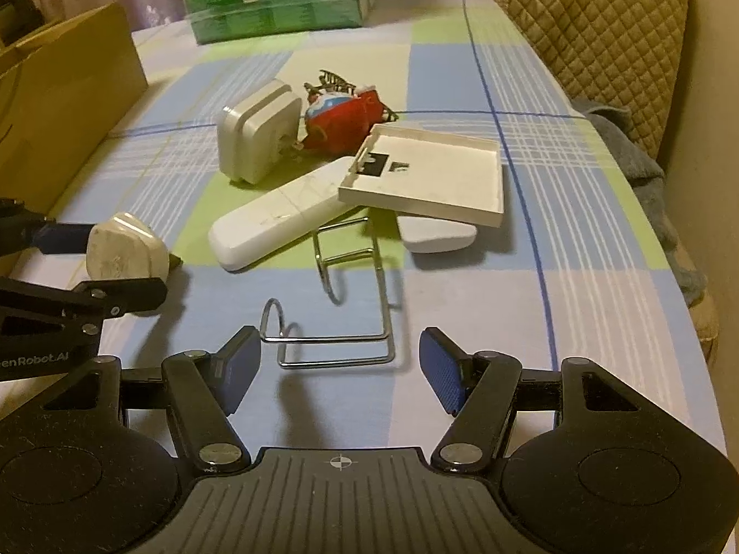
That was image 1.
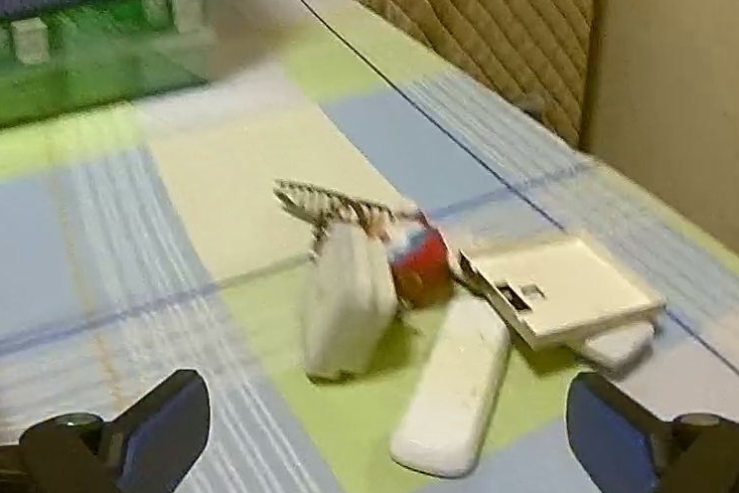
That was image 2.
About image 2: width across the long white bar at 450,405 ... 4.0 cm
